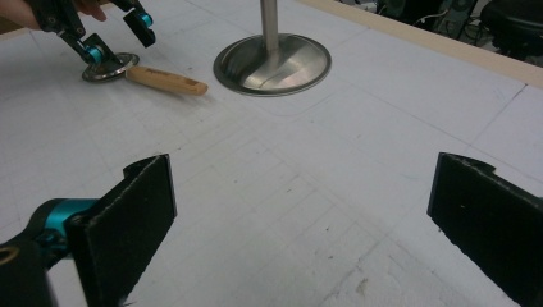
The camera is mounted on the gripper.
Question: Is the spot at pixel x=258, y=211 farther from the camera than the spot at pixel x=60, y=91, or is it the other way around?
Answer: the spot at pixel x=60, y=91

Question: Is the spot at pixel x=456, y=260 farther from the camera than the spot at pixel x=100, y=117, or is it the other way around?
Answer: the spot at pixel x=100, y=117

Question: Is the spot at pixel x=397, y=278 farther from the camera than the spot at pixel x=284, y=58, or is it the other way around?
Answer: the spot at pixel x=284, y=58

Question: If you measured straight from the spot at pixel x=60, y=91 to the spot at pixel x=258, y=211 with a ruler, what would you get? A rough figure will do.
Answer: 30 centimetres

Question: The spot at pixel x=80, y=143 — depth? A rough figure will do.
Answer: 27 centimetres

